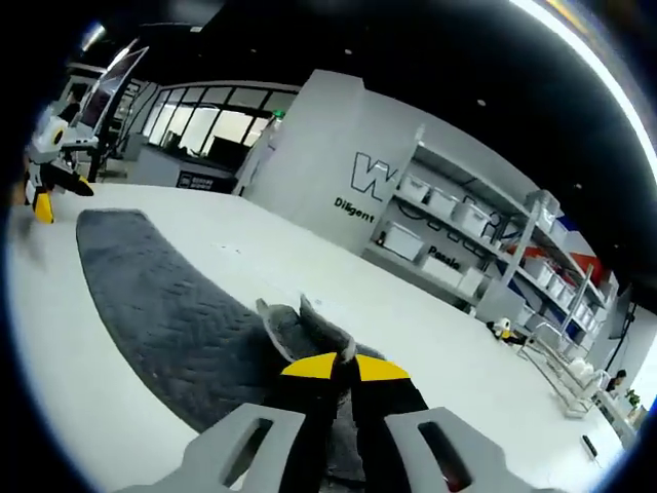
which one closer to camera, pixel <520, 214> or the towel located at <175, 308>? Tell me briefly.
Looks like the towel located at <175, 308>.
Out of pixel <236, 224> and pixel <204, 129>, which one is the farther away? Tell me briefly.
Pixel <204, 129>, I'd say.
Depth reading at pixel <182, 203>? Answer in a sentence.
The camera is 51.6 cm from pixel <182, 203>.
